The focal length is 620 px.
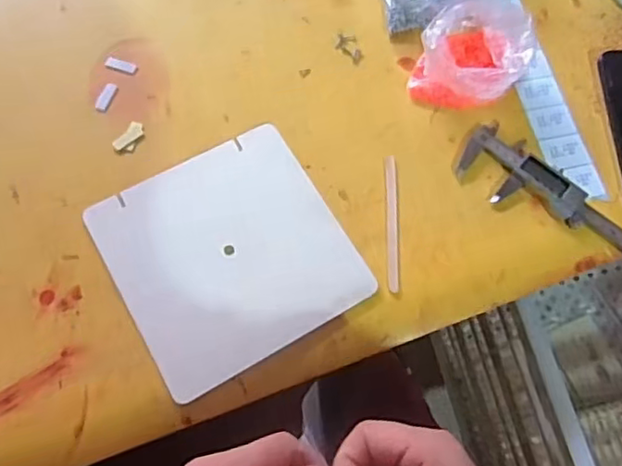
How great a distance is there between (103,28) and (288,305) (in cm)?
32.1

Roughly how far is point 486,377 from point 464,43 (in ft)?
1.27

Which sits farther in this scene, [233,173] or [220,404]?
[233,173]

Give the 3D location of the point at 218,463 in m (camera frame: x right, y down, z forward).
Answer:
(-0.049, 0.122, 0.326)

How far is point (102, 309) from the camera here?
47.7 centimetres

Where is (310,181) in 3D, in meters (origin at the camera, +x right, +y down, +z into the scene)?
(0.000, -0.044, 0.524)

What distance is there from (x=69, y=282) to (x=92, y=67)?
7.99 inches

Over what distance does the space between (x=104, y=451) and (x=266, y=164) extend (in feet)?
0.85

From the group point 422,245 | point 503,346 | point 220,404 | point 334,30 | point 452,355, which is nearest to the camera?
point 220,404

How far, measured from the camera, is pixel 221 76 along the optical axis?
563mm

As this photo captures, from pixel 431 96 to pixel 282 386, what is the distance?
28.9cm

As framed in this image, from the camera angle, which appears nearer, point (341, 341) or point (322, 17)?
point (341, 341)

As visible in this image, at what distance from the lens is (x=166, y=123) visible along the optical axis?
1.780ft

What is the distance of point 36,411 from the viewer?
446 millimetres

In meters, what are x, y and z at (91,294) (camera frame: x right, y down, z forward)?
(-0.172, 0.048, 0.481)

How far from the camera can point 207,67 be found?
22.30 inches

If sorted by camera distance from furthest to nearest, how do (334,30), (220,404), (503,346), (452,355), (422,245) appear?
(452,355)
(503,346)
(334,30)
(422,245)
(220,404)

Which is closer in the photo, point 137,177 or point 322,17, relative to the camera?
point 137,177

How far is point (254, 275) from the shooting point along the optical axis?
49.1 cm

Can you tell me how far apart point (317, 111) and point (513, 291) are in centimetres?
23.3

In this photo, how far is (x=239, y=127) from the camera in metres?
0.55

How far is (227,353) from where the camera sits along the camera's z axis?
0.47 meters

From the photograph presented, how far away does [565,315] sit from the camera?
3.010ft
